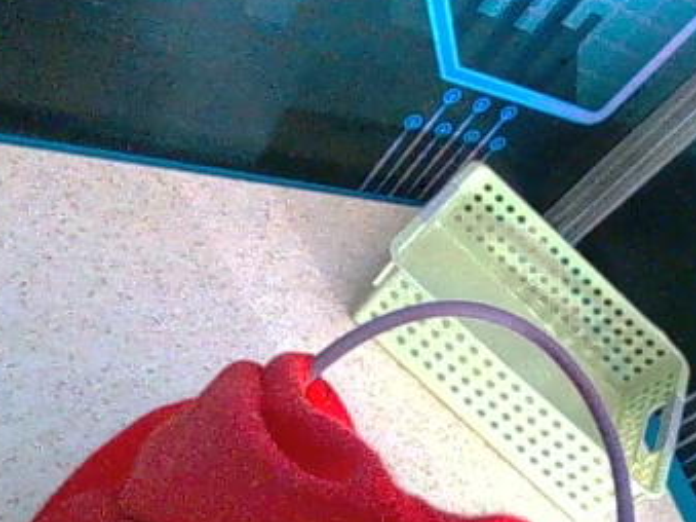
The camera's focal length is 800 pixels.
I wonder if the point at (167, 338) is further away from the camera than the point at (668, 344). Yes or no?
No
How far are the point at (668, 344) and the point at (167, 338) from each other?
Around 47.4 cm
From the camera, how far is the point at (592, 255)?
Around 91.8 cm
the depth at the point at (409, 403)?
Around 64.3 cm
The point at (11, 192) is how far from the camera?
Around 57.3 cm
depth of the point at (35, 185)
Around 58.8 cm
